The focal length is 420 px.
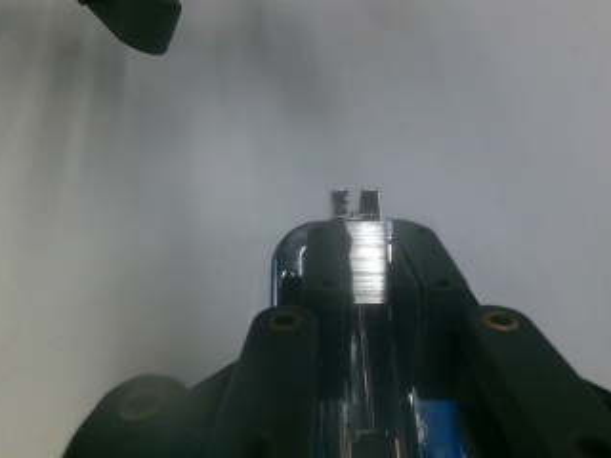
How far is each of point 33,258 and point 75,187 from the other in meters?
0.034

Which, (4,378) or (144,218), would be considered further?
(144,218)

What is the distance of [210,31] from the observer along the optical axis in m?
0.231

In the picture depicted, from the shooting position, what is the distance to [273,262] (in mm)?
149

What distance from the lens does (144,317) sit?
0.493ft

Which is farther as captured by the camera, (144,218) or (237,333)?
(144,218)

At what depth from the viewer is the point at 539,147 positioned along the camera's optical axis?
17.6 cm

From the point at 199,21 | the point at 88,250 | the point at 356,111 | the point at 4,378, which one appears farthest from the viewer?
the point at 199,21

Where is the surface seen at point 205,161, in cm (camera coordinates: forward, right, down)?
(18.5, -4.4, -3.0)

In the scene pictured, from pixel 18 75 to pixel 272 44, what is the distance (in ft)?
0.431

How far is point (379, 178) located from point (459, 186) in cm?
3.3

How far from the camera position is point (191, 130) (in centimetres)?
19.4

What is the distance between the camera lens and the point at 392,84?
20.2cm

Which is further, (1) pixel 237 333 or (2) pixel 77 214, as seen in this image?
(2) pixel 77 214

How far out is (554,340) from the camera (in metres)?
0.135

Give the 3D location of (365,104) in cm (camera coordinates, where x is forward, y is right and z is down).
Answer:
(19.6, 2.9, -6.0)

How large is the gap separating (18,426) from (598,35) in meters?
0.307

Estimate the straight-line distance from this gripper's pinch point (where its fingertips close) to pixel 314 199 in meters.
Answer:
0.063

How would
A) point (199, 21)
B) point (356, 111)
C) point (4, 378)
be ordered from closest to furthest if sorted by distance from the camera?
1. point (4, 378)
2. point (356, 111)
3. point (199, 21)

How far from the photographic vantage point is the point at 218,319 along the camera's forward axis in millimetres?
148

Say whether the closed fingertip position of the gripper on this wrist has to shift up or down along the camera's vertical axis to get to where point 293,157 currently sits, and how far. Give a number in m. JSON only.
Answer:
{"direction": "up", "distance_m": 0.038}

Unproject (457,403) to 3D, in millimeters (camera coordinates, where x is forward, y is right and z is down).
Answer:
(71, 27, 31)

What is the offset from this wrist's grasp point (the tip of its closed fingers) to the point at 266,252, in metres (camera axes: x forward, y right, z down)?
(0.048, -0.030, 0.003)

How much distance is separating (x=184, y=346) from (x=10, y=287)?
7.3 centimetres

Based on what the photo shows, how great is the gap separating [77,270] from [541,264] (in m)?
0.175

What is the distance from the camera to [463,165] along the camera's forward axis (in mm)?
175

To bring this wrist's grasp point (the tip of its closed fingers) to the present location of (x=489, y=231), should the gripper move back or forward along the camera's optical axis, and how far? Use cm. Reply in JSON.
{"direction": "forward", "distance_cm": 4.6}
